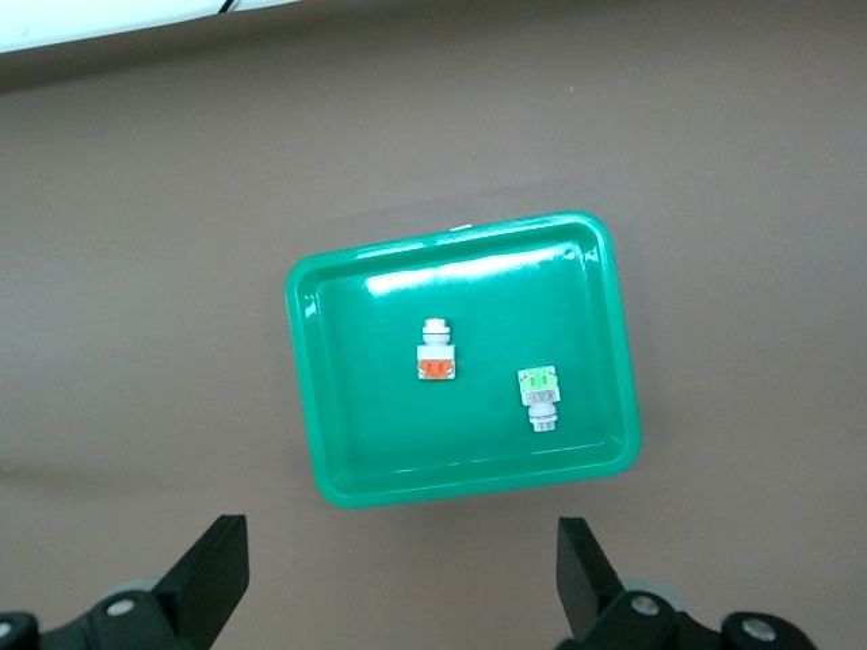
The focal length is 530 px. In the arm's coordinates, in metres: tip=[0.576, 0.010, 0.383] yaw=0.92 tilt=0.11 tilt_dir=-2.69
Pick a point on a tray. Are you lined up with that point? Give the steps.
Tray: at (461, 461)
Going straight down, the gripper lands at: (465, 375)
Offset right in the picture ≈ -0.006 m
Offset up in the picture ≈ -0.090 m
Picture right, in the arm's axes = (cos(yaw), sin(yaw)) = (cos(0.92), sin(0.92)) = (0.606, 0.796)
Picture up, in the arm's axes = (-sin(yaw), cos(yaw)) = (-0.796, 0.606)
Move = offset right × picture right + offset up × picture up = -0.006 × (0.606, 0.796) + (-0.090) × (-0.796, 0.606) = (0.068, -0.059) m
Goal = tip + move = (0.576, 0.010) + (0.068, -0.059) = (0.644, -0.049) m
Length of the move = √(0.068² + (-0.059)²) = 0.090 m
Lined up (within 0.02 m)? 0.090 ≥ 0.02, so no
